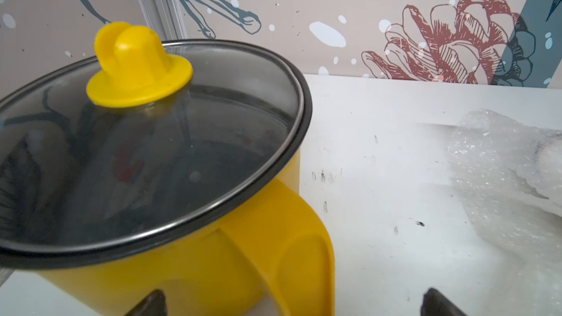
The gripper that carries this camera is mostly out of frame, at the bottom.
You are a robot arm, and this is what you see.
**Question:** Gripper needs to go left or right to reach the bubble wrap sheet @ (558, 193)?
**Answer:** I'd say right.

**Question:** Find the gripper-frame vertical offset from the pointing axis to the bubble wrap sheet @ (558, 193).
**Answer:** Go 39mm down.

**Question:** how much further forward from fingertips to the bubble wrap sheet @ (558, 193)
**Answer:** About 121mm.

